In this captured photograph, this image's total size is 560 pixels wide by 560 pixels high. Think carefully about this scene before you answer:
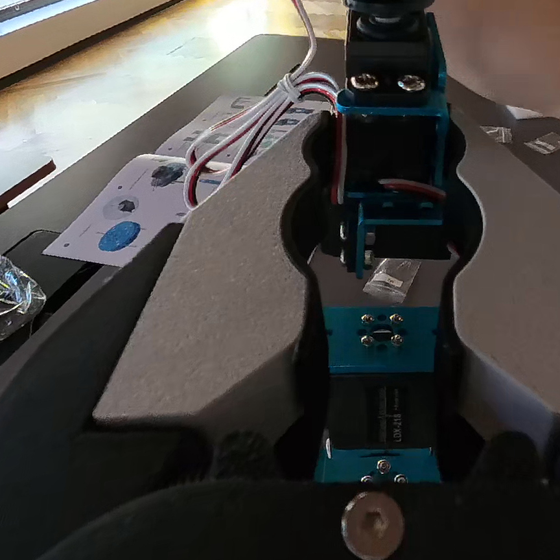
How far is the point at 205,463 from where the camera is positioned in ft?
0.25

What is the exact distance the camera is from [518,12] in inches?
12.04

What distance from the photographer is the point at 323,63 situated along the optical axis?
3.043 feet

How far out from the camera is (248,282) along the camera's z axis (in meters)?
0.09

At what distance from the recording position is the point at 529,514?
5.3 cm

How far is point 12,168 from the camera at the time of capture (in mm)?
1585

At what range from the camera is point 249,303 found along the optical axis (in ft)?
0.28

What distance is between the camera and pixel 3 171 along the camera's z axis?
5.186 ft
